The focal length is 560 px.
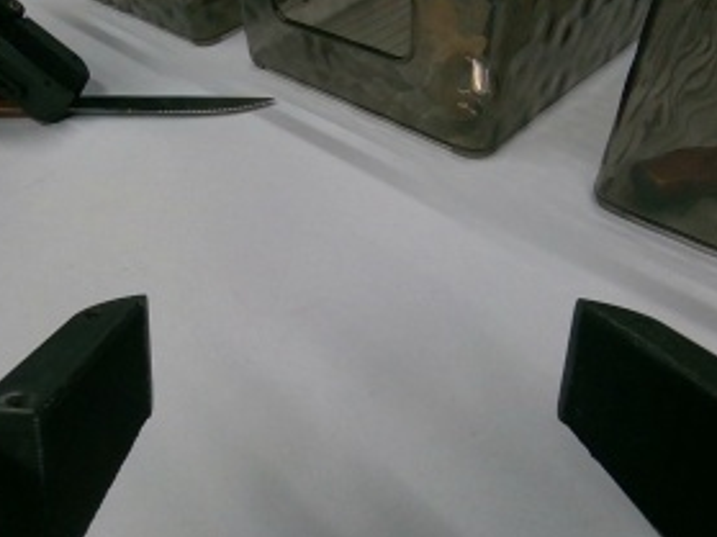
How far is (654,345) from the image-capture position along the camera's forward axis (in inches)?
3.26

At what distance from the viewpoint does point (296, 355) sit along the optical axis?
169 mm

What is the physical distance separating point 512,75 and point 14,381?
197 millimetres

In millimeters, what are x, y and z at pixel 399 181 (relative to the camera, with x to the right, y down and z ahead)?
(15, -34, 224)

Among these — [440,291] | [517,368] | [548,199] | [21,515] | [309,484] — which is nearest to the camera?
[21,515]

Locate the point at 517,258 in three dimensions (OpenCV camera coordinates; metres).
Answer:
(0.052, -0.003, 0.192)

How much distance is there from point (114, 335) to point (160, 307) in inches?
4.43

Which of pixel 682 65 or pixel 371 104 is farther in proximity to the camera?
pixel 371 104

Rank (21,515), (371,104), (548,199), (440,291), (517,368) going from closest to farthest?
(21,515), (517,368), (440,291), (548,199), (371,104)

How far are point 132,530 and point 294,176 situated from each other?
145 mm

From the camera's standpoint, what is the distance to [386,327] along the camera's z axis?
175 millimetres

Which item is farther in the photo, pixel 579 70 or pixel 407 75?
pixel 579 70

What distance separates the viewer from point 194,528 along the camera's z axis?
134 mm

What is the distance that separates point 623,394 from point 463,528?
0.211ft

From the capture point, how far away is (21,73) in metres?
0.25

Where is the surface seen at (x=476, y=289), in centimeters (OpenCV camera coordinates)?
(3.7, 0.7, 18.4)

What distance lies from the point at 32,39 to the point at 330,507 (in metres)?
0.27

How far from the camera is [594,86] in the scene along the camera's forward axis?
0.26 metres

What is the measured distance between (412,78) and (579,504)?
0.16 m

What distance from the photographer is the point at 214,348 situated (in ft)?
0.56

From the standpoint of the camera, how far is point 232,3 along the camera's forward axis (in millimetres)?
318

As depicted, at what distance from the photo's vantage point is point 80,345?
7.3cm
